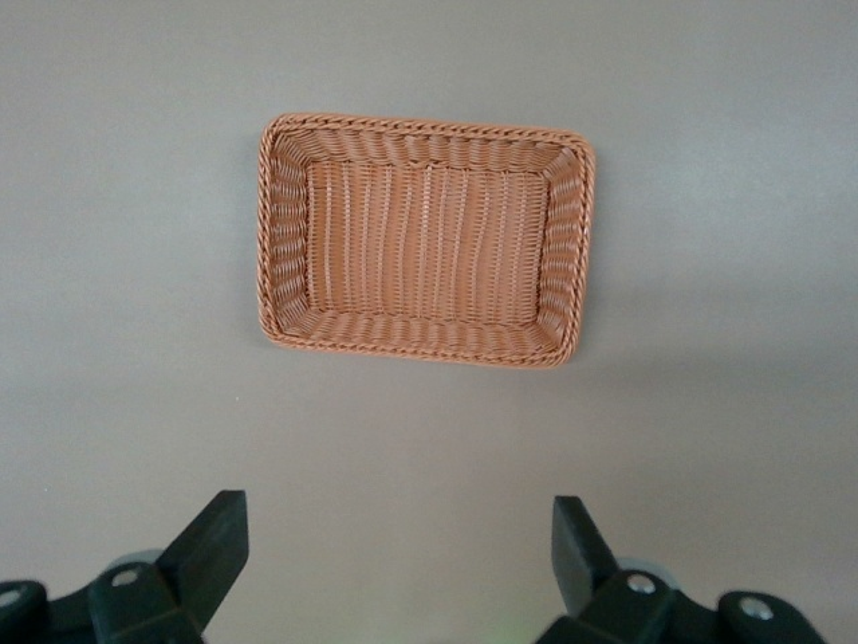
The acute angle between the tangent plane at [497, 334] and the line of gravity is 27 deg.
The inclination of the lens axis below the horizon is 81 deg.
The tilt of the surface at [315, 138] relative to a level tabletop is 65 deg.
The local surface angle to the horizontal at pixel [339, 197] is 1 deg.
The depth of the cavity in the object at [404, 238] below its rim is 2.2 in.
